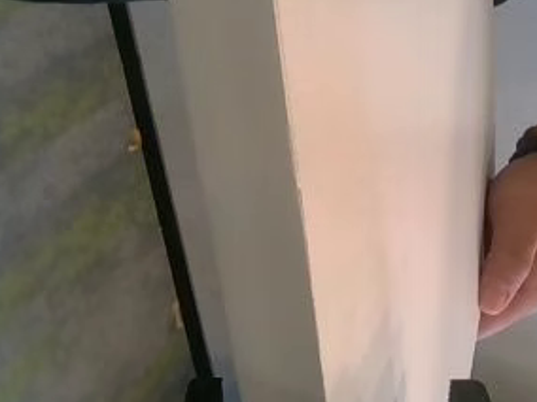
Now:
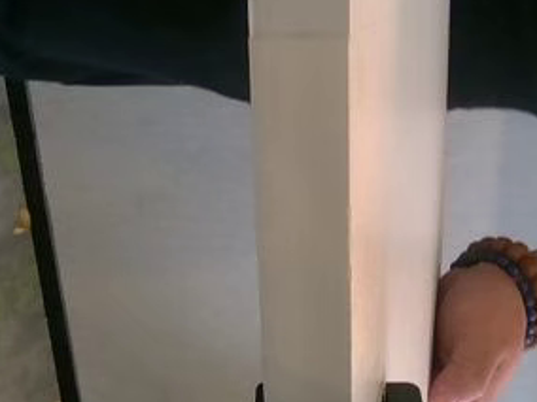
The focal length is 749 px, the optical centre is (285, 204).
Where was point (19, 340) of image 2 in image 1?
[140, 247]
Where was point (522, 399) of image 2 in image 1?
out of view
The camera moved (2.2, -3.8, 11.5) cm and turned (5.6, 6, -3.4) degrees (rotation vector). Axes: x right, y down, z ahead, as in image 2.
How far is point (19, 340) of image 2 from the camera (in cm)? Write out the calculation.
Match in image 1: (140, 247)
Lens distortion: small
Corrected for the turn = (140, 247) rotated by (-5.6, -6, 3.4) degrees = (50, 312)
Shift in x = 50 − 19 = 31 px
Pixels from centre = 50 − 285 = -235 px
Depth = (focal length × move right − pixels from centre × move ahead) ÷ shift = (749 × 2.2 − (-235) × 11.5) ÷ 31 = (1647.8 − (-2702.5)) ÷ 31 = 4350.3 ÷ 31 = 140.3 cm
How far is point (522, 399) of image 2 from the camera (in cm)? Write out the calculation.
Match in image 1: out of view, so can't triangulate
Estimated depth ≈ 132.0 cm
